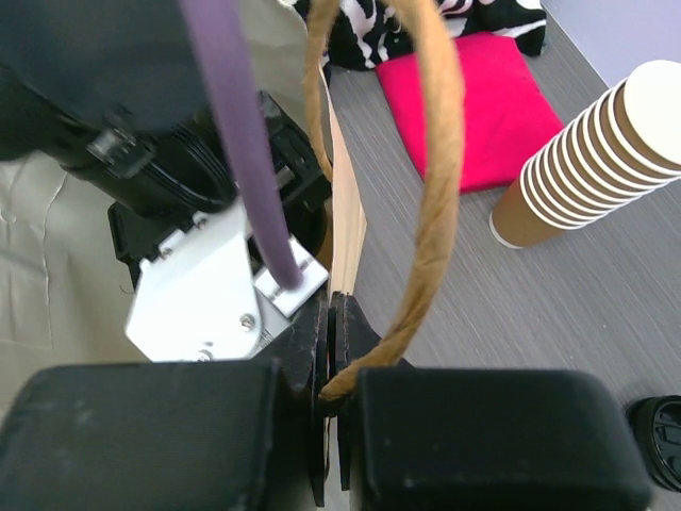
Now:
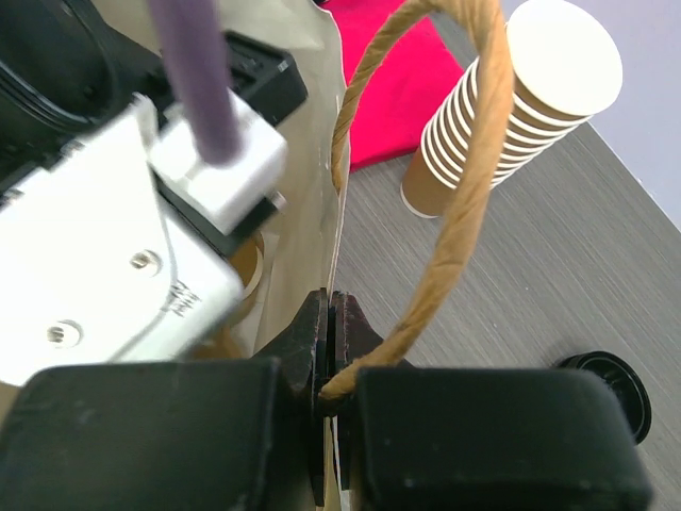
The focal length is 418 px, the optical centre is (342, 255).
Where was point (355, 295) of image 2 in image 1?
[442, 311]
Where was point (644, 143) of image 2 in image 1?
out of view
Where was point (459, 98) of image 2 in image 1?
[567, 140]
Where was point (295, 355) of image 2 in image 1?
on the gripper
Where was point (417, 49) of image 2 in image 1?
[514, 93]
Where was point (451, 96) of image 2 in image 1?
[558, 137]
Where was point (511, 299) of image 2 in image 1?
[588, 334]
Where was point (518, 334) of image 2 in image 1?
[594, 369]
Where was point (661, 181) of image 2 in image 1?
out of view
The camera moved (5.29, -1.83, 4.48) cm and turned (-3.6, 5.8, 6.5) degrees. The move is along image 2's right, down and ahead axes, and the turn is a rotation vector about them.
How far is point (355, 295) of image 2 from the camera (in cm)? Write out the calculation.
Same point in image 1: (442, 311)
Lens distortion: small
Corrected for the turn = (442, 311) rotated by (3.6, -5.8, -6.5) degrees = (402, 275)
Disparity in x = 402 − 355 = 47 px
Pixels from centre = 402 − 342 = 60 px
Depth = (focal length × move right − pixels from centre × move ahead) ÷ disparity = (418 × 5.29 − 60 × 4.48) ÷ 47 = (2211.22 − 268.8) ÷ 47 = 1942.42 ÷ 47 = 41.3 cm
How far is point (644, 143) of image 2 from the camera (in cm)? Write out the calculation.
Same point in image 1: out of view, so can't triangulate
Depth ≈ 54.6 cm
